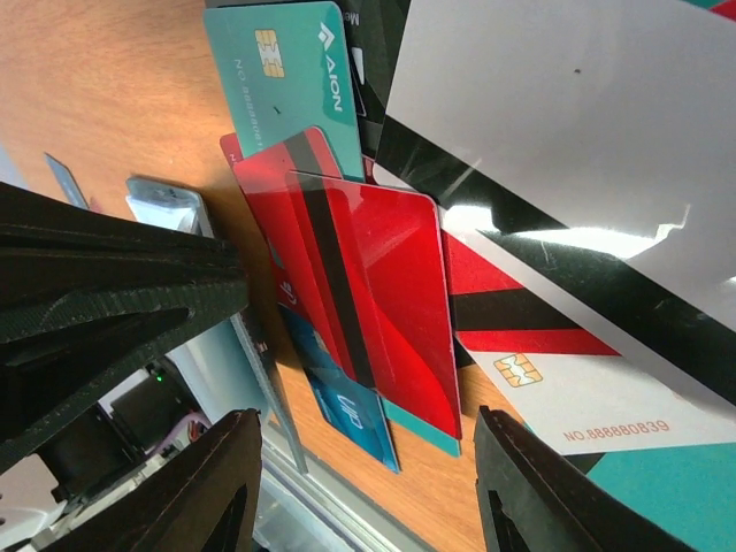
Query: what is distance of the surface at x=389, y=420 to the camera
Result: 19 cm
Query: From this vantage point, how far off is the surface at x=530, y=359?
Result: 11 cm
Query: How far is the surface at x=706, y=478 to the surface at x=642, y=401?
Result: 2 cm
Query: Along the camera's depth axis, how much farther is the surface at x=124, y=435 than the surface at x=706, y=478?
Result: 34 cm
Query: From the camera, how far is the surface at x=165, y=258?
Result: 11 cm
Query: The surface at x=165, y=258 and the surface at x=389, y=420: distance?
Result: 12 cm
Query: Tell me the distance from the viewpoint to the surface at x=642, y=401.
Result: 9 cm
